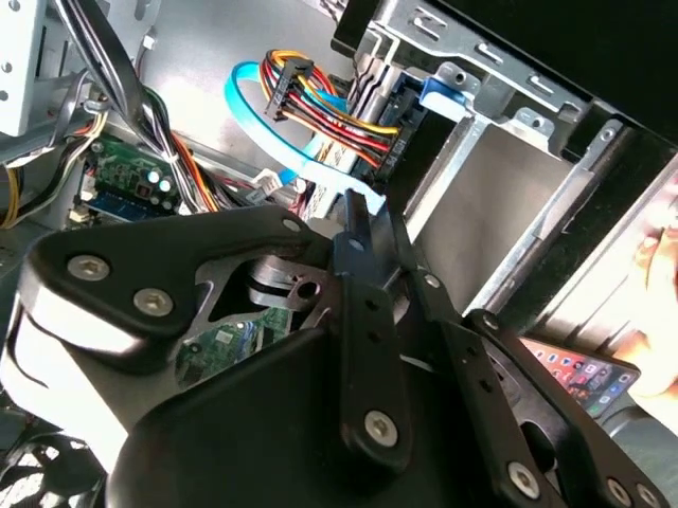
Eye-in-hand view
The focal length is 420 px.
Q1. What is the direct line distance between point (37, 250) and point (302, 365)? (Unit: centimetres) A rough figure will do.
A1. approx. 5 centimetres

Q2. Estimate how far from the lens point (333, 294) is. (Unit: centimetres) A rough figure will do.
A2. approx. 10 centimetres

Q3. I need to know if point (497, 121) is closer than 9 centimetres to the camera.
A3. no

